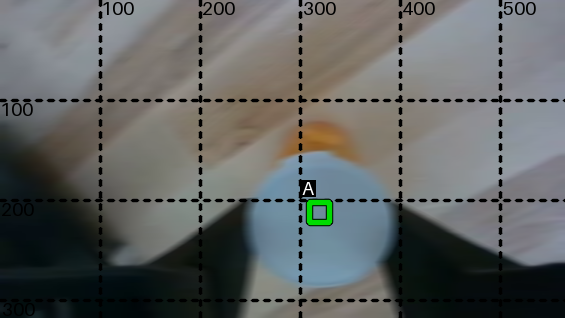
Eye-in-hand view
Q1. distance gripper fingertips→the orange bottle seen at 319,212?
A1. about 1.1 in

